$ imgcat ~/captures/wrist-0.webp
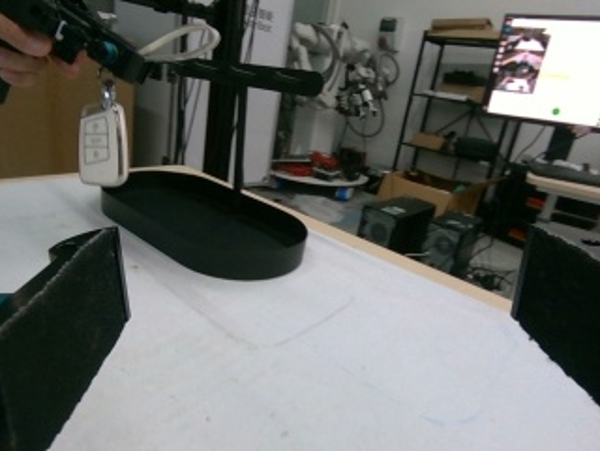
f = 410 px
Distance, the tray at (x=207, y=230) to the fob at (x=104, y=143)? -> 0.7ft
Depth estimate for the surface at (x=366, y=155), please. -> 12.0ft
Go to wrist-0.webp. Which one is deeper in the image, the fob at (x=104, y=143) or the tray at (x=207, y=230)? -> The tray
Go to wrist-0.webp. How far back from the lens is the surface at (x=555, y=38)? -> 4.8ft
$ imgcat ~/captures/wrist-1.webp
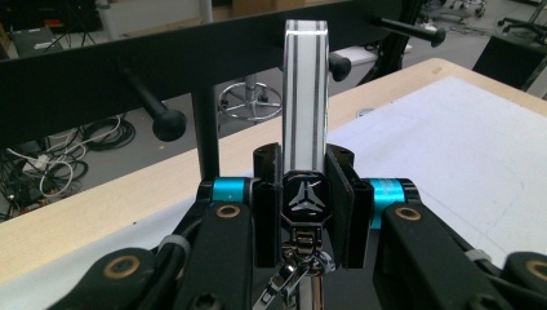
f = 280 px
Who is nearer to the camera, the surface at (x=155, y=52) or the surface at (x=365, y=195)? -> The surface at (x=365, y=195)
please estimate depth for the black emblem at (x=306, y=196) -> 0.3ft
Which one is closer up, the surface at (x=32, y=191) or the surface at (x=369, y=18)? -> The surface at (x=369, y=18)
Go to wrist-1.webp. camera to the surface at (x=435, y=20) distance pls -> 10.4ft
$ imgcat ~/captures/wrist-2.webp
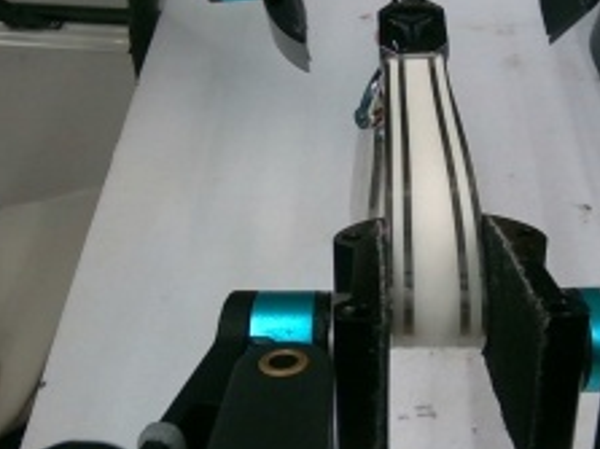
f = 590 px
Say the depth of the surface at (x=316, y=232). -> 1.0ft
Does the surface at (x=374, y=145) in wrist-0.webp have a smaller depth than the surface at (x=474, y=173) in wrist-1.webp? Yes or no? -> No
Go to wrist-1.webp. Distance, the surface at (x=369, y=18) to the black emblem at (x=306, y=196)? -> 0.4ft
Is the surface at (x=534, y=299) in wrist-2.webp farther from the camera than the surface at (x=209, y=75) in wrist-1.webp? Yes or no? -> No
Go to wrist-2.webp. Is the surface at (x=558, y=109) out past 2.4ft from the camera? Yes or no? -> No
